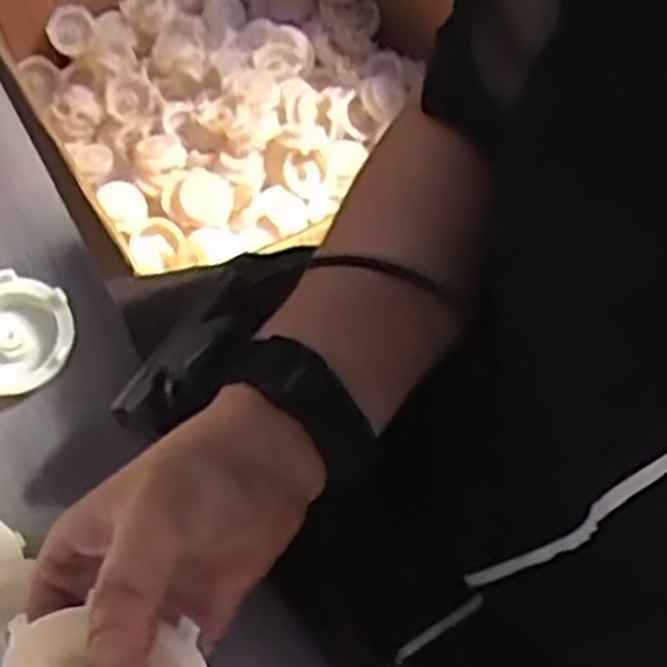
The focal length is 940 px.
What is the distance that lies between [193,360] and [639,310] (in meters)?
0.173

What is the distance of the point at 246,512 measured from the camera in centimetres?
30.0

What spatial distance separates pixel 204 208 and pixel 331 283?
1.957 ft

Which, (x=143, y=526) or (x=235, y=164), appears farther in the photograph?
(x=235, y=164)

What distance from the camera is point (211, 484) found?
0.948ft

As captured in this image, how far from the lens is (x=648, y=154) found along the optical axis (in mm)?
347

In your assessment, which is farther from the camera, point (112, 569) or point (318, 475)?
point (318, 475)

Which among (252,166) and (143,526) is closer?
(143,526)

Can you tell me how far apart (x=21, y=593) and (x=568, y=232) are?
24.7cm

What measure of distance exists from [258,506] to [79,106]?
0.875 meters

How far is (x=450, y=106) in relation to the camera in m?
0.393

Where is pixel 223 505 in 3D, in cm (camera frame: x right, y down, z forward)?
(-3.5, 5.4, 29.1)

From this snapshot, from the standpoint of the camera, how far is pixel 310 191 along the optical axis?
38.38 inches

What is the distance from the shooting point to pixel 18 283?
41.8 cm

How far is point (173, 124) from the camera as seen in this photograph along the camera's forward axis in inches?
39.02

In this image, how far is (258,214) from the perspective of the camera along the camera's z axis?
937 mm

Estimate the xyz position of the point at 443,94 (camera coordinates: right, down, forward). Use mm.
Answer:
(46, -99, 400)

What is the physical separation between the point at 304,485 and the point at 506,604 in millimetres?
157

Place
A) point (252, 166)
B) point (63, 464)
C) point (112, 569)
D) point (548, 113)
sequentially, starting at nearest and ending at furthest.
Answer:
point (112, 569), point (548, 113), point (63, 464), point (252, 166)

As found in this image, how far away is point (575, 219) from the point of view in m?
0.359

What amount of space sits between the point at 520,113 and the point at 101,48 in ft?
2.988

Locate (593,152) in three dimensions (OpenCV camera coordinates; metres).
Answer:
(0.095, -0.065, 0.348)

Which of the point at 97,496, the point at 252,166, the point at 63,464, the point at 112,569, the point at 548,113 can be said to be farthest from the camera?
the point at 252,166
